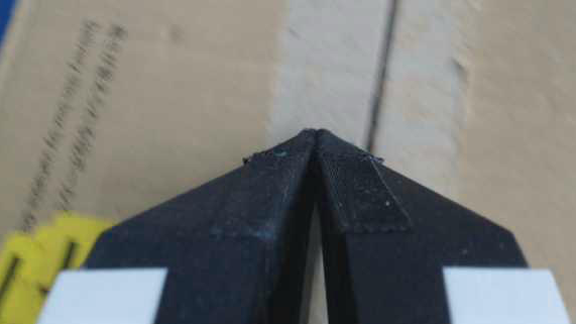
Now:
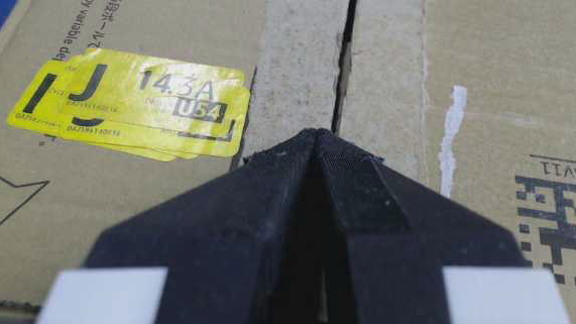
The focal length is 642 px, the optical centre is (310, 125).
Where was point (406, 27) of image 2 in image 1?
hidden
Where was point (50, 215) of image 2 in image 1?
out of view
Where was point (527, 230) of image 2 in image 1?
out of view
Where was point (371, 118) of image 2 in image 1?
out of view
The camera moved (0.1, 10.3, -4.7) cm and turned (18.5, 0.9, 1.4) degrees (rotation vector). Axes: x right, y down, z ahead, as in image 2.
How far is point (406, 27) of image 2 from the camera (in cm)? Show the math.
In image 1: hidden, so can't triangulate
Depth ≈ 20.0 cm
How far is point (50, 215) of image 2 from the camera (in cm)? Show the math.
In image 1: out of view, so can't triangulate
Depth ≈ 16.9 cm
